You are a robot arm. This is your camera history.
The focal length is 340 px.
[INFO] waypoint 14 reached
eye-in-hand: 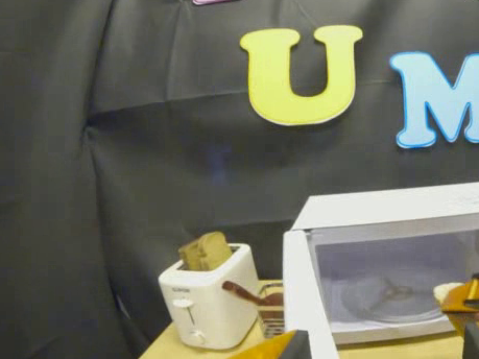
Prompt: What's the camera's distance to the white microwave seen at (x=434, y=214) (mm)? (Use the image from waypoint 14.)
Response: 427 mm

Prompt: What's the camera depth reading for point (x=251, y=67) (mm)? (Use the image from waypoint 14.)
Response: 905 mm

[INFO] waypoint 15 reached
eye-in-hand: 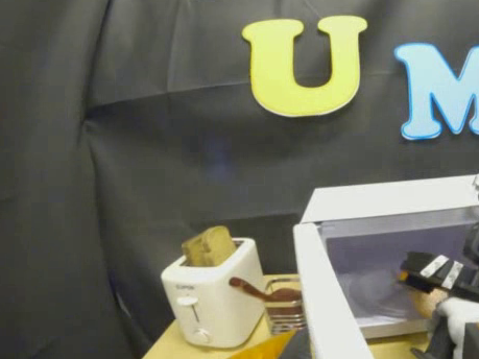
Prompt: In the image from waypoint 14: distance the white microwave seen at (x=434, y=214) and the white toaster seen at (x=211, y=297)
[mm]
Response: 401 mm

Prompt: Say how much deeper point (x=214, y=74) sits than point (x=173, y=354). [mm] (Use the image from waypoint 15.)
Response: 341 mm

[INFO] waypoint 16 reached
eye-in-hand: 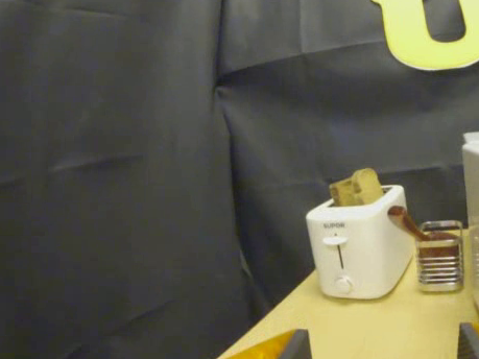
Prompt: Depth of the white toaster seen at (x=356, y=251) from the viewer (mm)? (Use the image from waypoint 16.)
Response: 469 mm

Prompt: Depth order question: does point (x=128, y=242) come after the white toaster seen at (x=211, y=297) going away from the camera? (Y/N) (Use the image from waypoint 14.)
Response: Y

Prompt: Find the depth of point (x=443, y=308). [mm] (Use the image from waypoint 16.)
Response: 388 mm

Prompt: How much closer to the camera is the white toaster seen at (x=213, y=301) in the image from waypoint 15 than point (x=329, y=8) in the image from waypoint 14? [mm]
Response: 342 mm

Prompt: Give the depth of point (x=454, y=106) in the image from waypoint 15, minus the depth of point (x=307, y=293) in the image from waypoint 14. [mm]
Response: 517 mm

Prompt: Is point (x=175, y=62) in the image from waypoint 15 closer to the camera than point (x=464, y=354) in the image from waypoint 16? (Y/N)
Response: N

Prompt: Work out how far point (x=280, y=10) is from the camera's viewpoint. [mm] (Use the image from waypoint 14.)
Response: 901 mm

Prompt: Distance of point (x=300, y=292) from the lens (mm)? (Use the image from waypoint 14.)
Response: 267 mm

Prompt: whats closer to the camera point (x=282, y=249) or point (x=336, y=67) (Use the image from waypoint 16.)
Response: Point (x=336, y=67)

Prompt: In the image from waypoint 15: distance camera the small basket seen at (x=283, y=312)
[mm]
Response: 549 mm

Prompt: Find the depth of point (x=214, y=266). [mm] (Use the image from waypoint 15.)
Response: 597 mm

